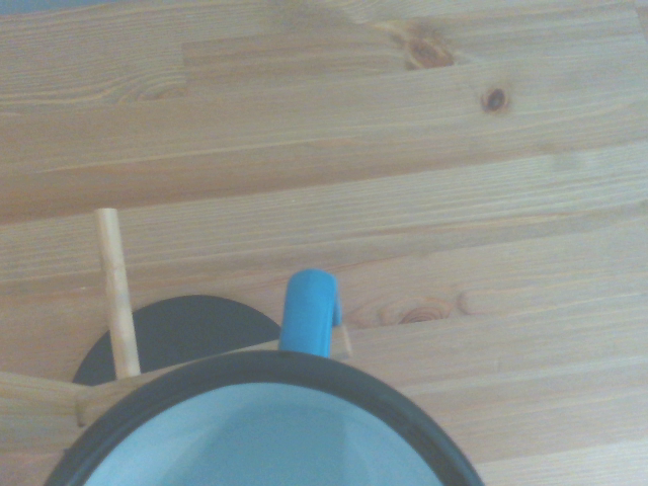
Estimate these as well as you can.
peg (x, y) ... 116,294
